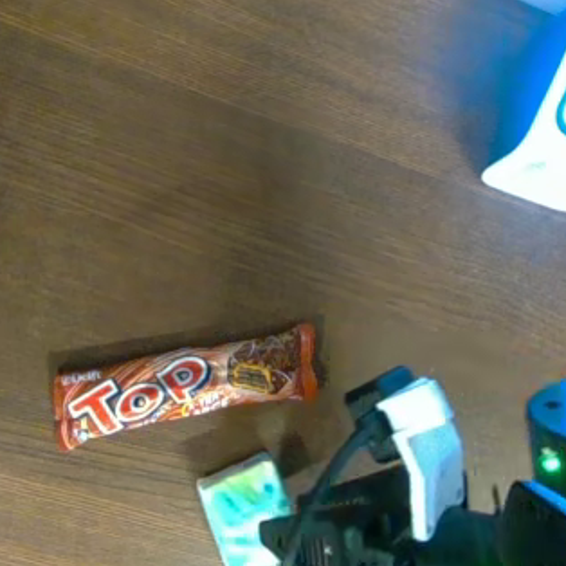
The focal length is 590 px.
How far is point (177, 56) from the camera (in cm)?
39.9
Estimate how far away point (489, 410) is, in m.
0.435
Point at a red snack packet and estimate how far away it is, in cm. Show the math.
Position in the image: (164, 388)
Edges: (56, 412), (313, 362)
Span in the image = sqrt((313 - 56)**2 + (412 - 362)**2) = 262 px
Actual span ~ 17.4 cm
Distance from the camera = focal length * actual span / span in the image = 590 * 17.4 / 262 = 39.2 cm
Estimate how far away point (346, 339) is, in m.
0.418
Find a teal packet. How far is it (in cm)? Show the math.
Position in the image: (240, 491)
Edges: (215, 537), (291, 508)
Span in the image = sqrt((291 - 215)**2 + (537 - 508)**2) = 81 px
Actual span ~ 5.4 cm
Distance from the camera = focal length * actual span / span in the image = 590 * 5.4 / 81 = 39.3 cm
